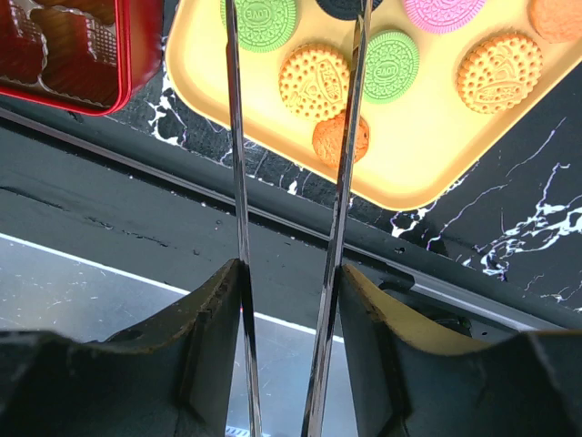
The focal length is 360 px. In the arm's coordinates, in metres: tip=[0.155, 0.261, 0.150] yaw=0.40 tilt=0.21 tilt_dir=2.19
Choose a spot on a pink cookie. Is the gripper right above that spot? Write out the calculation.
Pink cookie: pixel (433, 15)
Spot straight below the gripper: (300, 131)
Gap right in the image ≈ 0.073 m
Gap up in the image ≈ 0.077 m
Image right, in the arm's axes = (cos(yaw), sin(yaw)) = (cos(0.40), sin(0.40)) = (0.921, 0.389)
Image up, in the arm's axes = (-sin(yaw), cos(yaw)) = (-0.389, 0.921)
Move = gap right × image right + gap up × image up = 0.073 × (0.921, 0.389) + 0.077 × (-0.389, 0.921) = (0.037, 0.099) m
Target = tip + move = (0.155, 0.261) + (0.037, 0.099) = (0.192, 0.360) m
Distance to move = √(0.037² + 0.099²) = 0.106 m
Lined up (within 0.02 m)? 0.106 ≥ 0.02, so no
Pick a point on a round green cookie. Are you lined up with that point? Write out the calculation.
Round green cookie: pixel (393, 52)
Spot straight below the gripper: (300, 131)
Gap right in the image ≈ 0.055 m
Gap up in the image ≈ 0.056 m
Image right, in the arm's axes = (cos(yaw), sin(yaw)) = (cos(0.40), sin(0.40)) = (0.921, 0.389)
Image up, in the arm's axes = (-sin(yaw), cos(yaw)) = (-0.389, 0.921)
Move = gap right × image right + gap up × image up = 0.055 × (0.921, 0.389) + 0.056 × (-0.389, 0.921) = (0.029, 0.073) m
Target = tip + move = (0.155, 0.261) + (0.029, 0.073) = (0.184, 0.334) m
Distance to move = √(0.029² + 0.073²) = 0.079 m
Lined up (within 0.02 m)? 0.079 ≥ 0.02, so no
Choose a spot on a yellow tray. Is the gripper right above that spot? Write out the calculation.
Yellow tray: pixel (427, 137)
Spot straight below the gripper: (300, 131)
Gap right in the image ≈ 0.092 m
Gap up in the image ≈ -0.004 m
Image right, in the arm's axes = (cos(yaw), sin(yaw)) = (cos(0.40), sin(0.40)) = (0.921, 0.389)
Image up, in the arm's axes = (-sin(yaw), cos(yaw)) = (-0.389, 0.921)
Move = gap right × image right + gap up × image up = 0.092 × (0.921, 0.389) + (-0.004) × (-0.389, 0.921) = (0.086, 0.032) m
Target = tip + move = (0.155, 0.261) + (0.086, 0.032) = (0.241, 0.293) m
Distance to move = √(0.086² + 0.032²) = 0.092 m
Lined up (within 0.02 m)? 0.092 ≥ 0.02, so no
